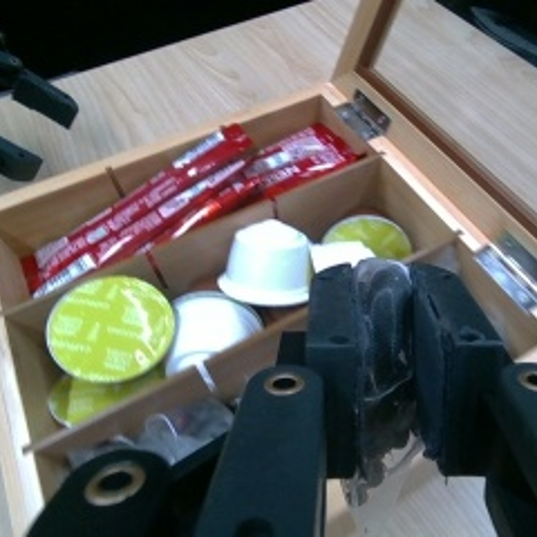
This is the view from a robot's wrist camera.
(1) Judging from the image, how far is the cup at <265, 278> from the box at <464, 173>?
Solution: 0.114 metres.
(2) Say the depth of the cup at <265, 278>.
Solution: 0.238 metres.
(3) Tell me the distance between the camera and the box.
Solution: 0.249 metres.
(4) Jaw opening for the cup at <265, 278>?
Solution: 0.040 metres.
